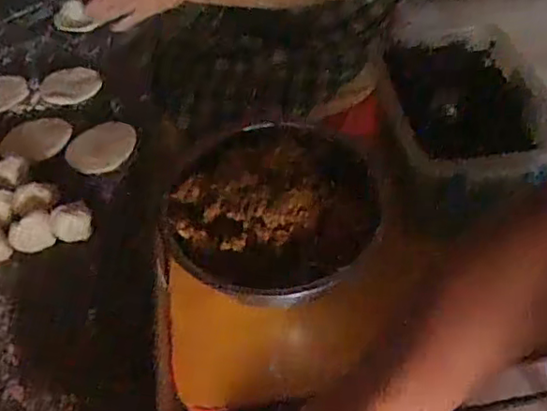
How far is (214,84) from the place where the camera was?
1.048 m

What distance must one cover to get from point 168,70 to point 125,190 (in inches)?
15.24

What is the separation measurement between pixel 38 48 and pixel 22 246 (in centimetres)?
44.3

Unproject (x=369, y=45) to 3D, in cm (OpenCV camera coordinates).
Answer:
(16.4, -27.6, 100.0)

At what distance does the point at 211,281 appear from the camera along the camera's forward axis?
0.684m

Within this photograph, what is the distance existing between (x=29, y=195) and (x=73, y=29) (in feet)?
1.263

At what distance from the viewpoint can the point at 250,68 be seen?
3.344 feet

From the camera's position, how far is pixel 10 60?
0.914 meters

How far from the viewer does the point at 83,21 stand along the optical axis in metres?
0.885

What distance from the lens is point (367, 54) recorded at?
1.014 meters

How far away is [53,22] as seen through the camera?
904 millimetres

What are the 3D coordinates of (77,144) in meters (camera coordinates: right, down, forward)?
(-0.230, -0.074, 0.698)

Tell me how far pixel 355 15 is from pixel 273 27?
134 mm

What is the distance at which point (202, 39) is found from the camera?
95.2 centimetres

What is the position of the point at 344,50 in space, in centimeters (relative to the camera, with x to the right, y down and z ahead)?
(12.1, -26.8, 100.1)

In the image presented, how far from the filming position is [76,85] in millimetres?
781
